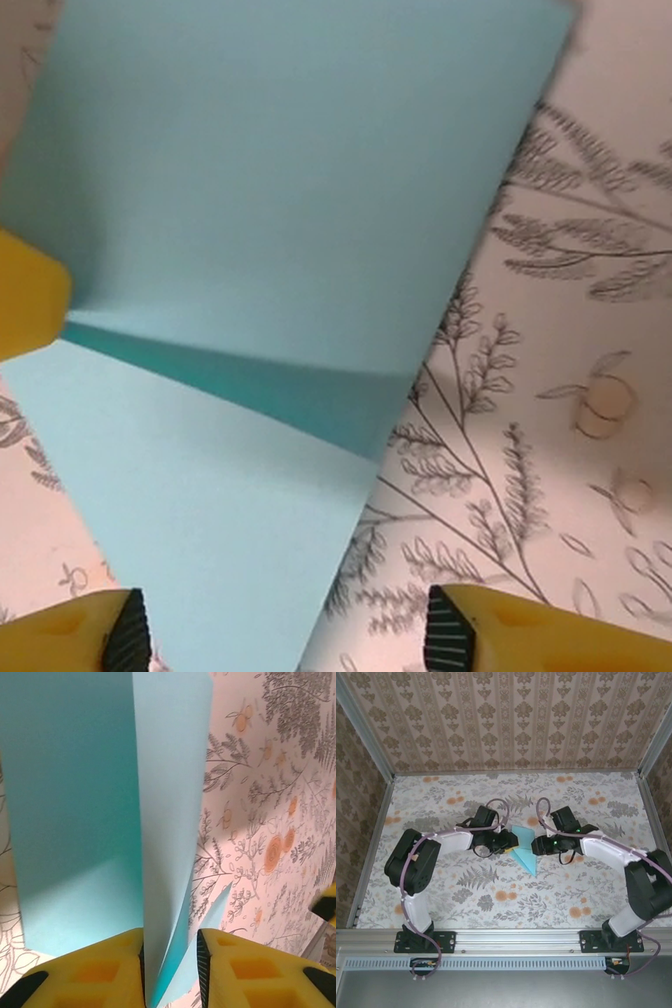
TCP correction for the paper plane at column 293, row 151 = Right 0.3 cm, up 4.8 cm
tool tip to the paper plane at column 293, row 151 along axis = 9.7 cm
